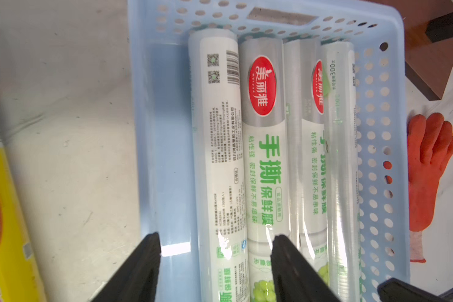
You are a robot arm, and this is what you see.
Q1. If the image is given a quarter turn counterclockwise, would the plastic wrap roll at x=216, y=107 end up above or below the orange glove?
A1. below

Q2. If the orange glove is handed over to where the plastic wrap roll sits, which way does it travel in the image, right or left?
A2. left

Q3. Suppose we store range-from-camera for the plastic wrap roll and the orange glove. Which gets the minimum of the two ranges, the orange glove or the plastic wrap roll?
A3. the plastic wrap roll

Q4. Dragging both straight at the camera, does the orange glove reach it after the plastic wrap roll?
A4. yes

